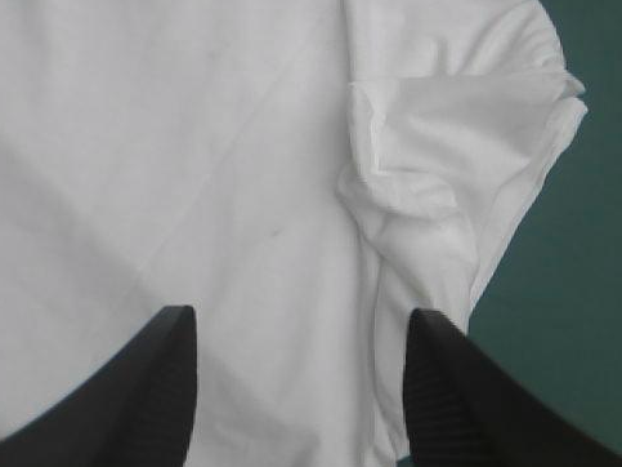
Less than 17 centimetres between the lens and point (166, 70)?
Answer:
No.
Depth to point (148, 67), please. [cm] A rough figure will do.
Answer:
Roughly 32 centimetres.
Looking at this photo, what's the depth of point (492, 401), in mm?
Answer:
Depth: 88 millimetres.
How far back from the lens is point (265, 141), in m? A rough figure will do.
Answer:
Its depth is about 0.32 metres.
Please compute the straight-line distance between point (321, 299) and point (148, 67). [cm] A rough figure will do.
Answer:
They're about 15 centimetres apart.
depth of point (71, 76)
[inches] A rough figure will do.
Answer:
The camera is 13 inches from point (71, 76).
